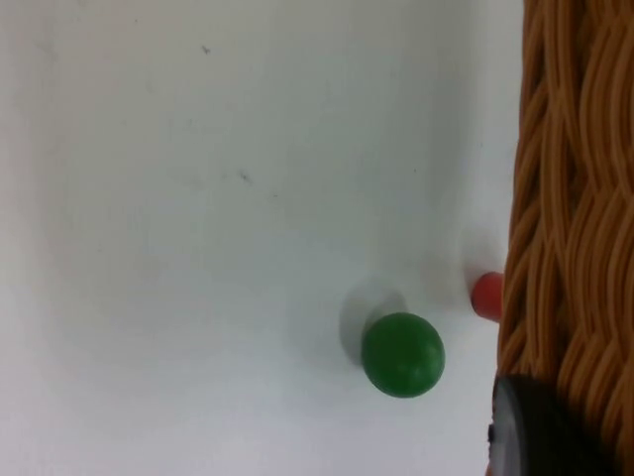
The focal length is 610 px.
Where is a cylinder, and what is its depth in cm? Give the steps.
Location: (485, 296)
Opposite edges: (485, 317), (487, 272)
Apparent size = √((487 - 485)² + (317 - 272)²) = 45 px
True size ≈ 2.6 cm
Distance = focal length · true size / apparent size = 610 · 2.6 / 45 = 35.2 cm
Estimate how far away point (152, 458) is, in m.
0.288
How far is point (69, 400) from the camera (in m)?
0.269
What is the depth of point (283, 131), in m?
0.297
